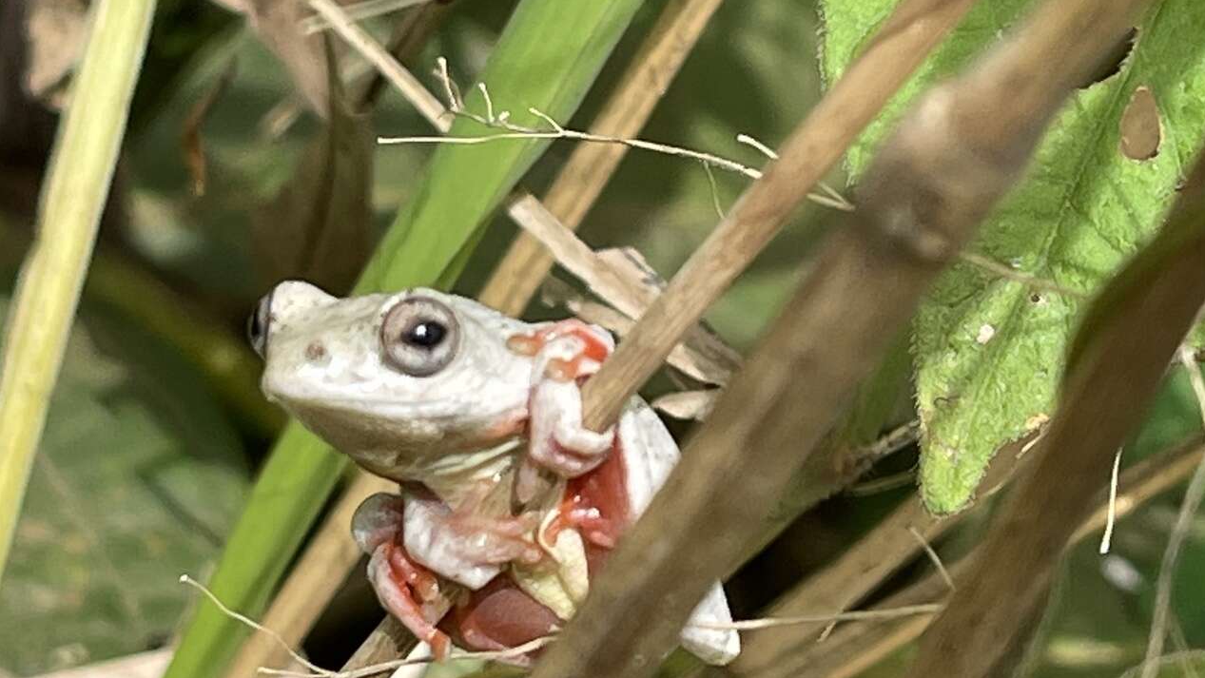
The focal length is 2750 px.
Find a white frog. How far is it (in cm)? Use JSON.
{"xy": [471, 456], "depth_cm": 13.2}
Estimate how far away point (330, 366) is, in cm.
12.8
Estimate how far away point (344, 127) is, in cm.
17.7
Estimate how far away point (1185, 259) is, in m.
0.108
